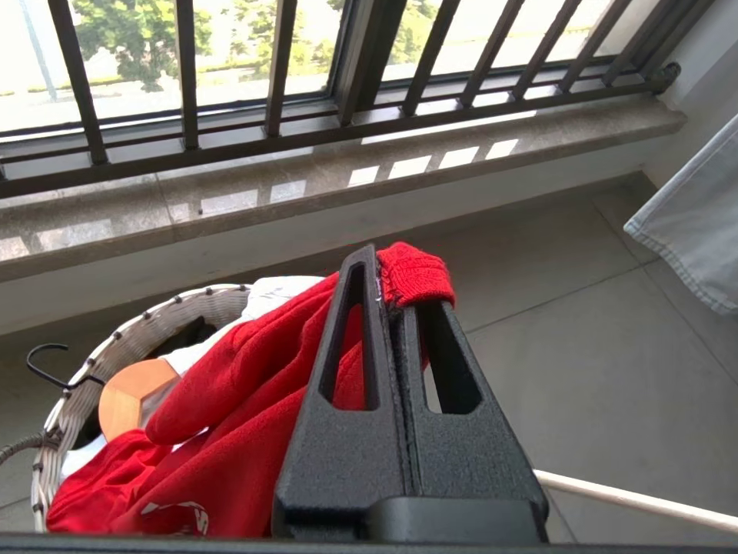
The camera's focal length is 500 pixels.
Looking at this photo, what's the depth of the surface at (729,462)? approx. 1.101 meters
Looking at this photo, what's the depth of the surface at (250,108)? approx. 0.815 meters
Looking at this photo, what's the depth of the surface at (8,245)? approx. 0.648 meters
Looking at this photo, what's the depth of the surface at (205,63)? approx. 0.712 meters
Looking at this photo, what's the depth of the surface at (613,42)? approx. 1.113 meters
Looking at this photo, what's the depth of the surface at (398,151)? approx. 0.942 meters
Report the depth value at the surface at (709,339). approx. 1.275 meters
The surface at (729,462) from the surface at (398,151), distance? approx. 0.965 meters
